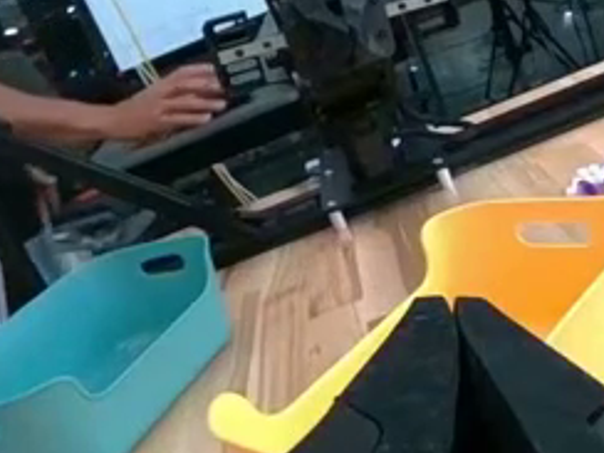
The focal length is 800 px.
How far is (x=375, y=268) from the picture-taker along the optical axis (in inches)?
25.23

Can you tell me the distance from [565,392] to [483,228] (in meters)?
0.380

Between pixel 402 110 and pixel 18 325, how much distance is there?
0.398 metres

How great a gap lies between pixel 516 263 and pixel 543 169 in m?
0.267

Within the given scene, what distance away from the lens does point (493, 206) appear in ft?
1.445

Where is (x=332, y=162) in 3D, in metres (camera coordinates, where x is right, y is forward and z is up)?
(0.033, 0.804, 0.065)

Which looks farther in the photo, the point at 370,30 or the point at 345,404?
the point at 370,30

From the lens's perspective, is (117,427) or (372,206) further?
(372,206)

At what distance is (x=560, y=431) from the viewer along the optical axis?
0.218 feet

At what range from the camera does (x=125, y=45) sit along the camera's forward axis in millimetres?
3296

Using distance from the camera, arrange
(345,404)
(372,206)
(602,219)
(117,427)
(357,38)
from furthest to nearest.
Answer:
(372,206), (357,38), (117,427), (602,219), (345,404)

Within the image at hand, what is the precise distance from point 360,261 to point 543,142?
0.739 feet

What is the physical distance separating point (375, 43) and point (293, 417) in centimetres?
30.9

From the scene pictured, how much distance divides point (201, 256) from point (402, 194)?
0.726 feet

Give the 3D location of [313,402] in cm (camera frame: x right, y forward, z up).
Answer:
(0.7, 38.4, -8.3)

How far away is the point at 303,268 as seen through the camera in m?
0.706

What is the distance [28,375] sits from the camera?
61.7cm

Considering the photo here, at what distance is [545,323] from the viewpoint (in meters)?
0.433

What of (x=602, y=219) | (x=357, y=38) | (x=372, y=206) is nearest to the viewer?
(x=602, y=219)

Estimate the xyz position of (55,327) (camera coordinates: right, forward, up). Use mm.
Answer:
(-188, 645, -78)

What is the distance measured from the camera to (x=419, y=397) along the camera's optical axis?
74mm

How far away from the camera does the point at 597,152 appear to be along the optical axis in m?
0.662
